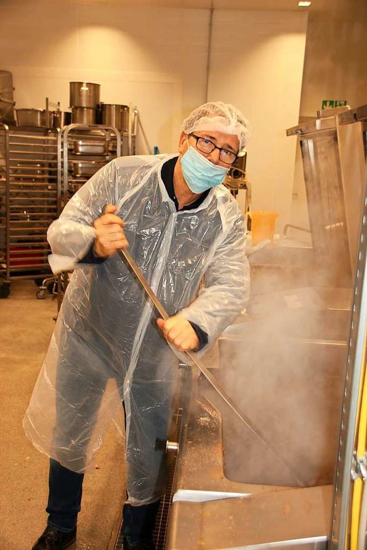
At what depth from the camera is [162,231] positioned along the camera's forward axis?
1210 mm

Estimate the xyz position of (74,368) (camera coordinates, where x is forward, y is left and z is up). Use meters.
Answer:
(1.32, 0.32, -0.28)

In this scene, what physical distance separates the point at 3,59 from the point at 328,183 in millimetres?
4375

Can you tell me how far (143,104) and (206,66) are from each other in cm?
80

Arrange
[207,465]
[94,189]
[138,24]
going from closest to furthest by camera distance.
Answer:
[207,465]
[94,189]
[138,24]

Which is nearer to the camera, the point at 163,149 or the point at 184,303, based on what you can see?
the point at 184,303

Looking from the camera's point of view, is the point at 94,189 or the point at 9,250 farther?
the point at 9,250

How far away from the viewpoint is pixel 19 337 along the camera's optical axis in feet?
11.0

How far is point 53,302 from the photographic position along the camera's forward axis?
4273mm

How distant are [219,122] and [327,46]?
4.52 meters

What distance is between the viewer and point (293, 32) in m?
4.64

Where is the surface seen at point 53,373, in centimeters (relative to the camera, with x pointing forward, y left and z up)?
(135, 39, -30)

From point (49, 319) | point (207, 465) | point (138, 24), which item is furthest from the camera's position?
point (138, 24)

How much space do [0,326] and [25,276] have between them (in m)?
0.93

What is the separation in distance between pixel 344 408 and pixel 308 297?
4.39 feet

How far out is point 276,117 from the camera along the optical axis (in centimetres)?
477

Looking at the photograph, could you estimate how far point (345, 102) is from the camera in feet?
16.5

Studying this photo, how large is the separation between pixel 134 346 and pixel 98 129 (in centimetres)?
369

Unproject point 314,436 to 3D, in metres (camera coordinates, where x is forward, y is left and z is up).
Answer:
(1.28, -0.37, -0.46)

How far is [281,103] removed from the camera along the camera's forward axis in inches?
187

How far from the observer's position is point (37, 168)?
168 inches

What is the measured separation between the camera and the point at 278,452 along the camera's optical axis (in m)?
1.20

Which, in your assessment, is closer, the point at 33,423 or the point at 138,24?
the point at 33,423
